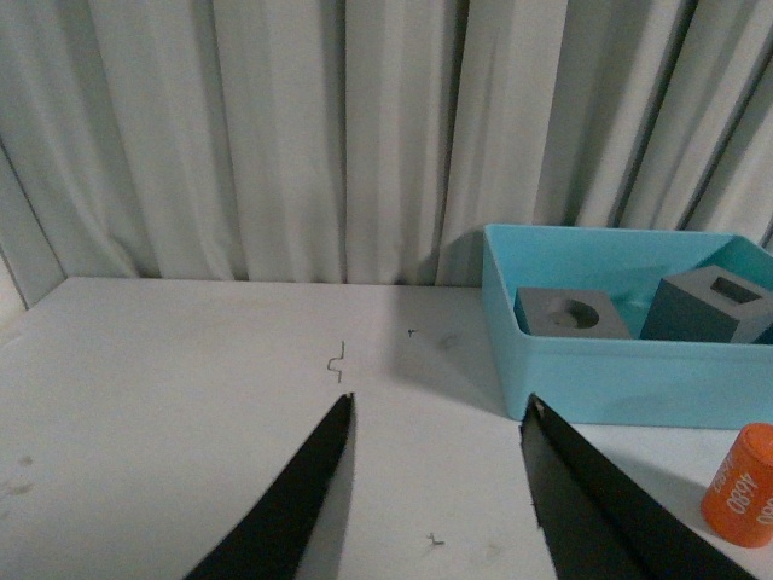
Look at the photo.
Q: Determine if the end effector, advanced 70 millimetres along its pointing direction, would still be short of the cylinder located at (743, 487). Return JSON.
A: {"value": true}
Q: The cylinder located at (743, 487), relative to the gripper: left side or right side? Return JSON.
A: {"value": "right"}
